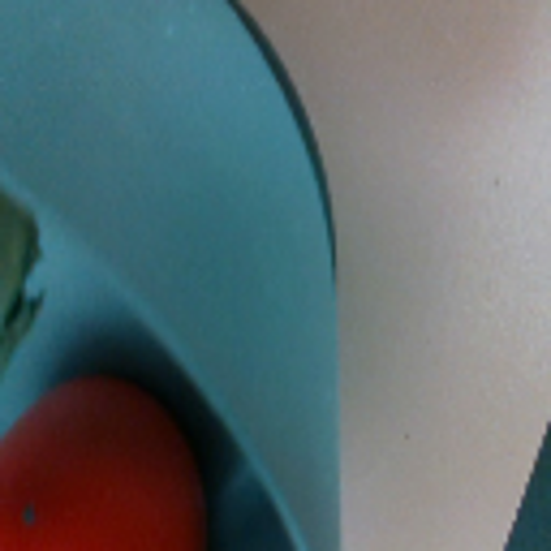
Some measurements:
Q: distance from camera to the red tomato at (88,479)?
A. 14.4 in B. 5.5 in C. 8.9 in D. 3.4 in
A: D
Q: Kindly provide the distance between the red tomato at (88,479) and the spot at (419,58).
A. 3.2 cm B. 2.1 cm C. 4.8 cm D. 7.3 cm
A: D
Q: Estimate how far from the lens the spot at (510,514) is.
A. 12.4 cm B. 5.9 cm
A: A
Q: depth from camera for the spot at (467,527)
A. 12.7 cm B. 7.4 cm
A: A
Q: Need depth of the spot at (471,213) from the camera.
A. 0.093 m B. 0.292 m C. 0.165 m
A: A
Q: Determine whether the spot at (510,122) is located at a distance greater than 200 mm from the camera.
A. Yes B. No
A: B
